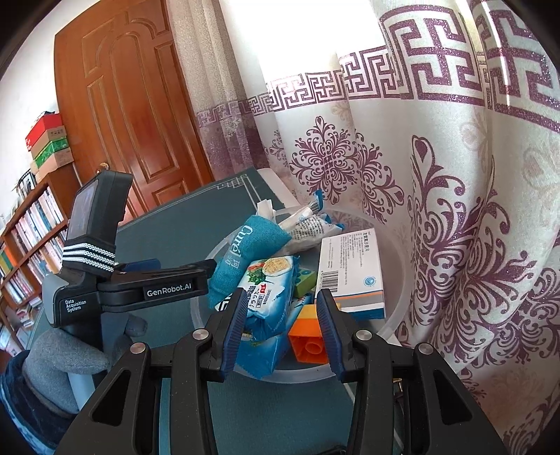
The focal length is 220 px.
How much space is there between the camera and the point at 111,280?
0.354ft

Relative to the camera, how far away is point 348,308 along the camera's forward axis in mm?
164

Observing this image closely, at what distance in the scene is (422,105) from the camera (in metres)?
0.069

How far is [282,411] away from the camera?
0.424ft

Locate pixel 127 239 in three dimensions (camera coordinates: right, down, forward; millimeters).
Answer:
(-390, 6, 449)

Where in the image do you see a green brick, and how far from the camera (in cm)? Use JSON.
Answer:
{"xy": [303, 282], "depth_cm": 19.0}

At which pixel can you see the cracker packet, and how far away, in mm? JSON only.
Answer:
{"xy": [270, 291], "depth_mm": 154}

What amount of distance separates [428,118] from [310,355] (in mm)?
166

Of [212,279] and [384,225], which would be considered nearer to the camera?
[212,279]

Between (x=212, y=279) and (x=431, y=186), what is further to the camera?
(x=212, y=279)

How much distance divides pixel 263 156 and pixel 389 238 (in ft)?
1.556

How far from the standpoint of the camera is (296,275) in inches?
7.43

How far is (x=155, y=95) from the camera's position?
0.730m

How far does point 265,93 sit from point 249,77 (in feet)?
0.195

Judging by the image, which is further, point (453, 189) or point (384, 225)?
point (384, 225)

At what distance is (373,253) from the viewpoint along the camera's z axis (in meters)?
0.197

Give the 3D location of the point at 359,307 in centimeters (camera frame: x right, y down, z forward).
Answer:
(6.4, 5.7, 16.0)

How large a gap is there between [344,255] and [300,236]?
0.055 metres

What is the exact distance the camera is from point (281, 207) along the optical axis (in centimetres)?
37.6

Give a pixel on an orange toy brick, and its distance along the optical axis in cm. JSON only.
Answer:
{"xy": [308, 336], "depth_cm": 13.4}
